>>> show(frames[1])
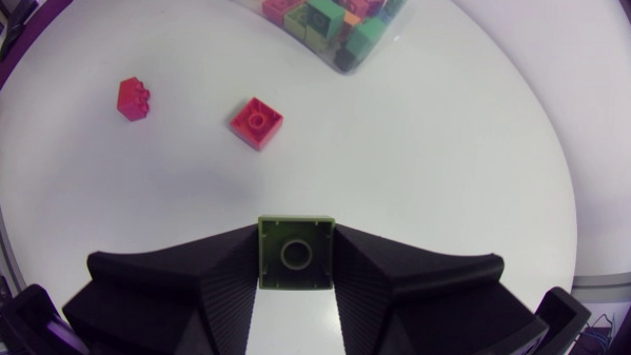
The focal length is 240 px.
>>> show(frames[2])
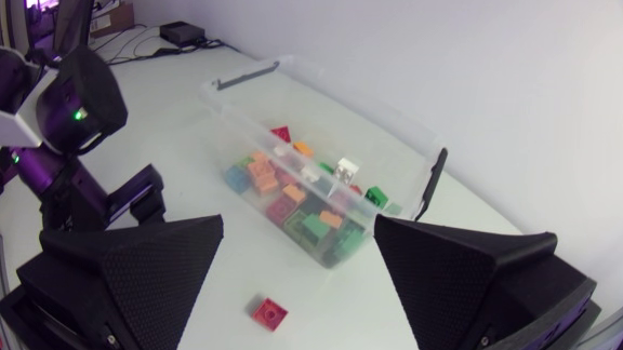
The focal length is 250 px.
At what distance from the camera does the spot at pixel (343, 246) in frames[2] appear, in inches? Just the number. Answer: 10.6
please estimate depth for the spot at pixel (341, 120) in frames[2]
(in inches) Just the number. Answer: 14.7
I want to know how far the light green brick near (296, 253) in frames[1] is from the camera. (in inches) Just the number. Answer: 3.7
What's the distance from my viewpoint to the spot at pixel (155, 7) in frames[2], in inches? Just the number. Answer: 40.7
